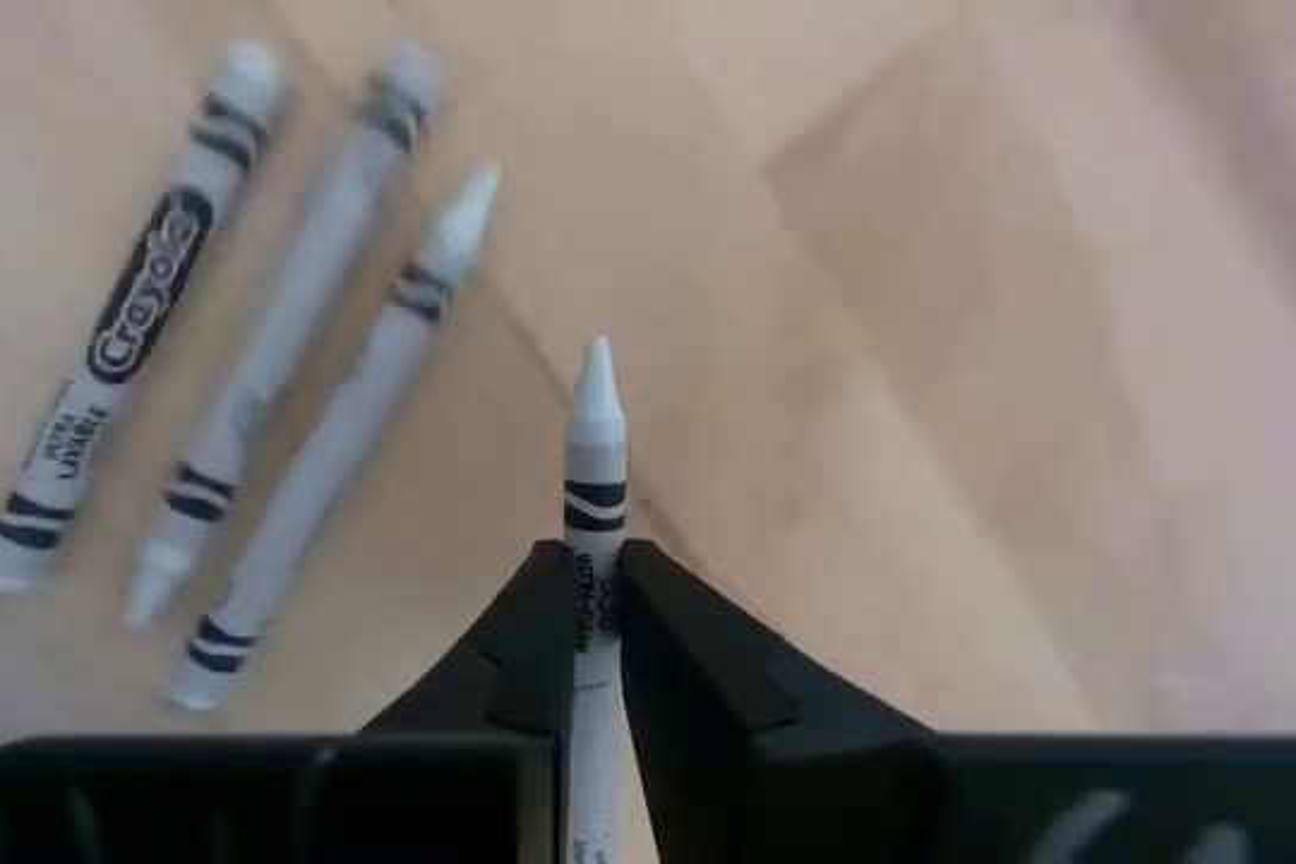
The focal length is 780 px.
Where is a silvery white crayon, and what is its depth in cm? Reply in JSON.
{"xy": [361, 404], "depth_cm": 11.5}
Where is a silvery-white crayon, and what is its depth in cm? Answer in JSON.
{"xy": [229, 133], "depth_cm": 11.2}
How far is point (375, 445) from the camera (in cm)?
11.8
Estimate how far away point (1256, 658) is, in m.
0.163
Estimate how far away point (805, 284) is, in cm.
13.2
